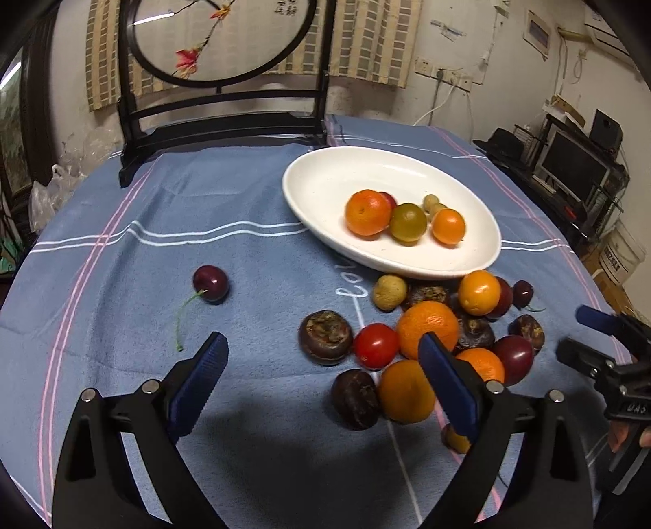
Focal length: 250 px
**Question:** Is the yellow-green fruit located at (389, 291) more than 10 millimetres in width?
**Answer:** yes

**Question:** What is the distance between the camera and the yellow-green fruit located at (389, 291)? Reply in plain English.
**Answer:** Close to 178 millimetres.

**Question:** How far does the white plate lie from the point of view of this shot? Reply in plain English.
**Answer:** Somewhere near 297 millimetres.

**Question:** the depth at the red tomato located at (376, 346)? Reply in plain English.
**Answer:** Close to 145 millimetres.

